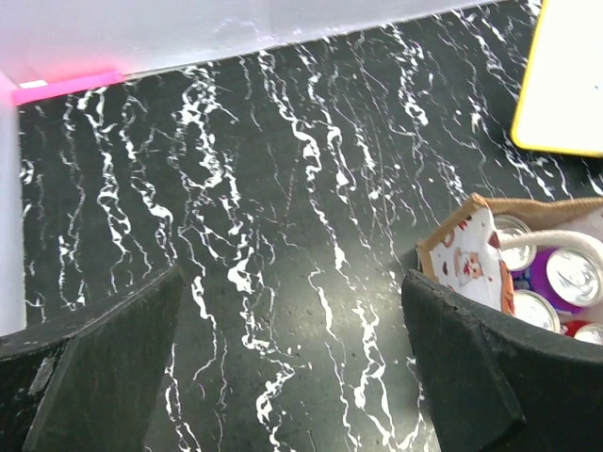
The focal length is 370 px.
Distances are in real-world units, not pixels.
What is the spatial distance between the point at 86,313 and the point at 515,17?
0.764 metres

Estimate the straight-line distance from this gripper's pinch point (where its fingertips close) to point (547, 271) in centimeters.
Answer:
30.1

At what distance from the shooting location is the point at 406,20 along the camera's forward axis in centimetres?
60.6

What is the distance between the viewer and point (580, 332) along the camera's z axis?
1.047ft

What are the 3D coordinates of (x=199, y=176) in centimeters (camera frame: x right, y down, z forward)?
(-12.9, -7.0, 50.1)

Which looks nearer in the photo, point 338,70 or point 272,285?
point 272,285

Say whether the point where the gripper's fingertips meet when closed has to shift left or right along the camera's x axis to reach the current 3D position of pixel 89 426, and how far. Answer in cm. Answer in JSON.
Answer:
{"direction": "left", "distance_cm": 4.5}

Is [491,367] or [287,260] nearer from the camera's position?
[491,367]

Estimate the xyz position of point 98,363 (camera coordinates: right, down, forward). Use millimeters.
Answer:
(-47, 32, 87)

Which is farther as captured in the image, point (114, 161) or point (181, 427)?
point (114, 161)

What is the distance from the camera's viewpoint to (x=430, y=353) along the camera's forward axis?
11.6 centimetres

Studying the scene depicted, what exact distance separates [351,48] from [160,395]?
1.826 feet

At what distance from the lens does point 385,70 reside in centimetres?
56.8

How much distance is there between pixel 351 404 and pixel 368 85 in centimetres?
44.1

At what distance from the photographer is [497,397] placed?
0.077 m

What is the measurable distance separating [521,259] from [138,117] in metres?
0.517

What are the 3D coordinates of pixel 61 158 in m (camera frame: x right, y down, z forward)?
(-0.325, -0.097, 0.510)

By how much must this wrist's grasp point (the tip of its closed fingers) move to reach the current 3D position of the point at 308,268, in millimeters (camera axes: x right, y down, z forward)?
(19, 31, 307)

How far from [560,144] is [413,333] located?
1.607ft

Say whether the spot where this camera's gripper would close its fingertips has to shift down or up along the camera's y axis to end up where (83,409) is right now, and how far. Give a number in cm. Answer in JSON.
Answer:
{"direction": "down", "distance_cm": 2.1}

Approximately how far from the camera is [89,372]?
0.083m

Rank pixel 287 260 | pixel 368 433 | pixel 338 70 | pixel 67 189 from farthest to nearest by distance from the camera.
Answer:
pixel 338 70, pixel 67 189, pixel 287 260, pixel 368 433

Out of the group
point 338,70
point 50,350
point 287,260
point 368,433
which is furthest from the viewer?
point 338,70

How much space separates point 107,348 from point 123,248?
41.0 centimetres

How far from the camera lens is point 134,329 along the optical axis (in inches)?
4.14

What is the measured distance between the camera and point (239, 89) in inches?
21.79

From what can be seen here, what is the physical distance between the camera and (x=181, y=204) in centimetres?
48.6
